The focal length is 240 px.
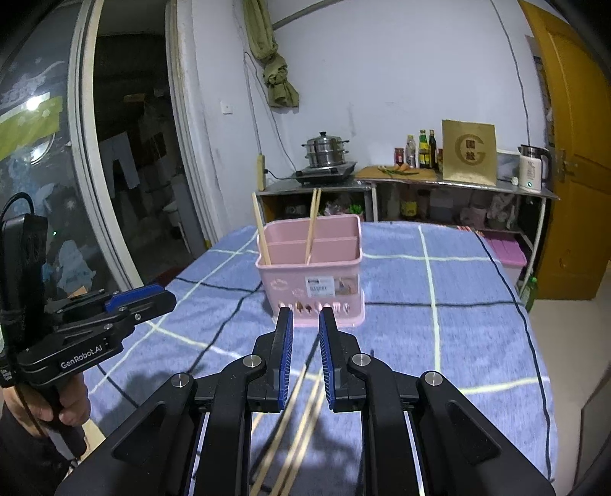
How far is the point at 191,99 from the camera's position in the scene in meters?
0.971

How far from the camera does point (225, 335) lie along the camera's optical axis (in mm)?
353

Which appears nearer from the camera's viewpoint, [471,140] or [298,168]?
[471,140]

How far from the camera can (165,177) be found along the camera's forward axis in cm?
263.7

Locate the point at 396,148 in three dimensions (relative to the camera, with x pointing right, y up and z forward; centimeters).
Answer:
(61.9, 72.7, 137.7)

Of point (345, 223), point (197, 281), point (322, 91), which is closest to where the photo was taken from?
point (345, 223)

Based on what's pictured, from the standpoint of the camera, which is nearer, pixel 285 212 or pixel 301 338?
pixel 301 338

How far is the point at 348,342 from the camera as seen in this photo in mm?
92

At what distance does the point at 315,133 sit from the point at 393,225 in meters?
1.297

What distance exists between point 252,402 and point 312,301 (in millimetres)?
271

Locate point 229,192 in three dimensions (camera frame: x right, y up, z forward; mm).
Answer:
(-432, 372, 1284)

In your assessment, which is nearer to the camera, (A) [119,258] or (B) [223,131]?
(A) [119,258]

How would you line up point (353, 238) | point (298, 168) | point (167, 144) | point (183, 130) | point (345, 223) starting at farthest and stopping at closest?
point (167, 144) → point (298, 168) → point (183, 130) → point (345, 223) → point (353, 238)

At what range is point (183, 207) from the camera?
1850 mm

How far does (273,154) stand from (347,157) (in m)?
0.529

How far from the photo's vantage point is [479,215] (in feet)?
3.827

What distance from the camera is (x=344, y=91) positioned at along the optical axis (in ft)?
4.357

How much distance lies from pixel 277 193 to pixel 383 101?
95.9 centimetres

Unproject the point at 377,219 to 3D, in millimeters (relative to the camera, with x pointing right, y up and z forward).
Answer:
(404, 203, 1250)

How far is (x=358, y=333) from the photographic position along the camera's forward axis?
1.042 feet

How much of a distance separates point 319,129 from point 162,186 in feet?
7.707

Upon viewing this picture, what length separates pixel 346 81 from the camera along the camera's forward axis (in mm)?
1280

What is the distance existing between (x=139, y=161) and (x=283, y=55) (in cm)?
218.3
